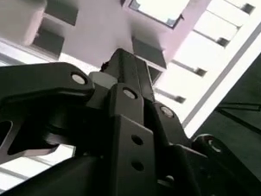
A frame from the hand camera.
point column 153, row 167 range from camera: 90 millimetres
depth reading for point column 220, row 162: 116 millimetres
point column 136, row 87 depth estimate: 138 millimetres
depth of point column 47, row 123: 109 millimetres
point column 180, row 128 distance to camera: 126 millimetres
